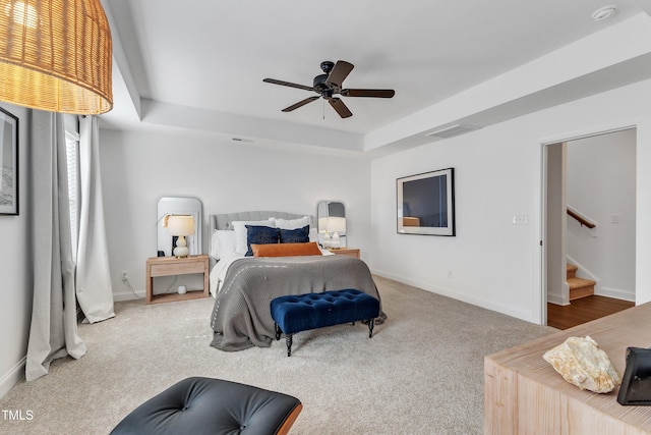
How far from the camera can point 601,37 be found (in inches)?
94.2

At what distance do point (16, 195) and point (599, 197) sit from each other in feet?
21.8

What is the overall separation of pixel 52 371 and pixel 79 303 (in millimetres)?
1185

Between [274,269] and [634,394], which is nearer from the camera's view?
[634,394]

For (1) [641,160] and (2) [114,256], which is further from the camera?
(2) [114,256]

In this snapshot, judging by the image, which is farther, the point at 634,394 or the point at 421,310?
the point at 421,310

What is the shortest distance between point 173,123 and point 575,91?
440 centimetres

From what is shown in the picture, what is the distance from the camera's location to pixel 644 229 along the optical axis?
2.62m

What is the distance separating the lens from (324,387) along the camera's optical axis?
2094 mm

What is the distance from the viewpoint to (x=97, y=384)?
211 centimetres

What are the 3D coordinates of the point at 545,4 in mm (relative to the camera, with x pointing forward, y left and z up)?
(2107, -1506, 1454)

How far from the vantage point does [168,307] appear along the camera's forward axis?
12.9 feet

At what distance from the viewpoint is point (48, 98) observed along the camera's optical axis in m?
0.92

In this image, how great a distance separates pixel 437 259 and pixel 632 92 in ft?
9.25

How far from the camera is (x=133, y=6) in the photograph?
2.14 m

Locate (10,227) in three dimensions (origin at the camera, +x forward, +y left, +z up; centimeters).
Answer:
(205, 210, -7)

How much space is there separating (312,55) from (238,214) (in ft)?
9.18

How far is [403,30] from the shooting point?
7.93 ft

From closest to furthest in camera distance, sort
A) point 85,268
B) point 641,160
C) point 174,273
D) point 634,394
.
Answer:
point 634,394 → point 641,160 → point 85,268 → point 174,273

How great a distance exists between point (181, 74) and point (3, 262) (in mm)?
2208

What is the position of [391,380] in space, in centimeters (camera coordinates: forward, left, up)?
(218, -46, -115)

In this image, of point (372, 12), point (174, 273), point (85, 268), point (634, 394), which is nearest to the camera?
point (634, 394)

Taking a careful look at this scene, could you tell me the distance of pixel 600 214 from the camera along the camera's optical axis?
4.55 metres
